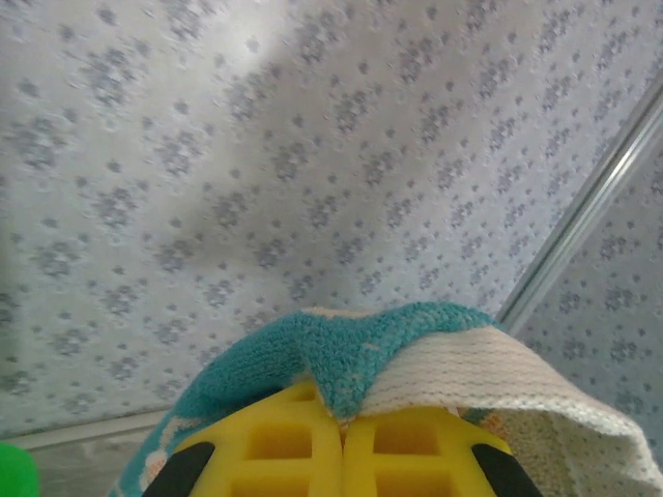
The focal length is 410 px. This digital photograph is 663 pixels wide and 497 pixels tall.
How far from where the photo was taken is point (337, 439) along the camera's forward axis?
6.5cm

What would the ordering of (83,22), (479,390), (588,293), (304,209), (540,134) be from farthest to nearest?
(588,293) > (540,134) > (304,209) > (83,22) > (479,390)

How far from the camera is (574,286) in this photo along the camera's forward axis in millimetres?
741

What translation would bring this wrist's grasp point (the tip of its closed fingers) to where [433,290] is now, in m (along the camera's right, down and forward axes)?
(0.169, 0.038, 0.622)

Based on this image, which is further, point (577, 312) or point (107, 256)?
point (577, 312)

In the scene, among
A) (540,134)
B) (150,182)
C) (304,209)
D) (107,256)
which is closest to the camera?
(150,182)

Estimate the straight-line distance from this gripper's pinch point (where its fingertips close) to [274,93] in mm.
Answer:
366

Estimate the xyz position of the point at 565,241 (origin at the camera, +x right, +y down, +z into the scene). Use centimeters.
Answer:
(41.4, -1.3, 73.1)

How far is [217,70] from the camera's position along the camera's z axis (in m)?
0.368

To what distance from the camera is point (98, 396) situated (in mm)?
566

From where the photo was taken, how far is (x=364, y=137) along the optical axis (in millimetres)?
469

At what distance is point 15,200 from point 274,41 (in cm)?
28.0

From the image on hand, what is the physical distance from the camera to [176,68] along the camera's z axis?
35.5 centimetres

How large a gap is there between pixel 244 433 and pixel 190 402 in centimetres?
3.3

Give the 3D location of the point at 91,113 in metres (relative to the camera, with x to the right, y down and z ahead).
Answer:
(-0.214, -0.119, 0.351)

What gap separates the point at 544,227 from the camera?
0.722m

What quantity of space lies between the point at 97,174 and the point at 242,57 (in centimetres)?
17.6

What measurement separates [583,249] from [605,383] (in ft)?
0.774

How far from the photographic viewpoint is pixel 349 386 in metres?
0.070

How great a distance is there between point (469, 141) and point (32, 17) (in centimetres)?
46.5

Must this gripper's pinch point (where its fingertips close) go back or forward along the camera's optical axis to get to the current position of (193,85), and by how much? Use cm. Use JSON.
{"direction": "forward", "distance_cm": 27.5}

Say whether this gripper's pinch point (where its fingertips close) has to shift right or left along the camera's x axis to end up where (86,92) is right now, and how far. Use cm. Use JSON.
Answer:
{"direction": "left", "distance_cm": 21.3}

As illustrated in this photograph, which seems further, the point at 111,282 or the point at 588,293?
the point at 588,293

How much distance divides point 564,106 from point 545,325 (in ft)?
1.421

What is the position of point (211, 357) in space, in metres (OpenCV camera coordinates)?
(-0.186, 0.162, 0.606)

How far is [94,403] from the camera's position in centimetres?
57.1

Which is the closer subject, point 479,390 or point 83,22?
point 479,390
